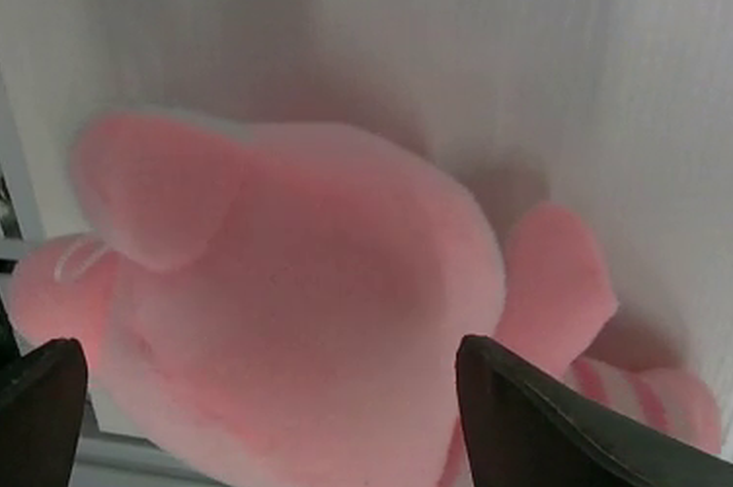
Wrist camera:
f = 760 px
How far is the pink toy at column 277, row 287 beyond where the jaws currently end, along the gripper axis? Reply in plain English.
Counting only the direction the gripper points, the pink toy at column 277, row 287 is ahead of the jaw tips by 1.4 centimetres.

